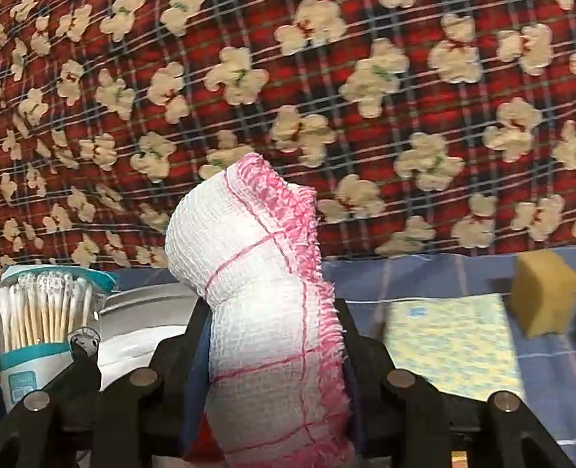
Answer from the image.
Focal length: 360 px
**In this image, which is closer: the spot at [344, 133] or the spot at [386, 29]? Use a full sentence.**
Of the spot at [386, 29] and the spot at [344, 133], the one nearer the lens is the spot at [386, 29].

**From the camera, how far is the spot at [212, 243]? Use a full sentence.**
Looking through the camera, the spot at [212, 243] is about 111 mm away.

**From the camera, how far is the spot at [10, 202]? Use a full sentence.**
The spot at [10, 202] appears at a camera distance of 641 mm.

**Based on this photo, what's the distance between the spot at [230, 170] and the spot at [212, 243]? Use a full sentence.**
distance from the spot at [230, 170] to the spot at [212, 243] is roughly 25 mm

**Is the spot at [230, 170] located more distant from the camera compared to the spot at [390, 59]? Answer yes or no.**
No.

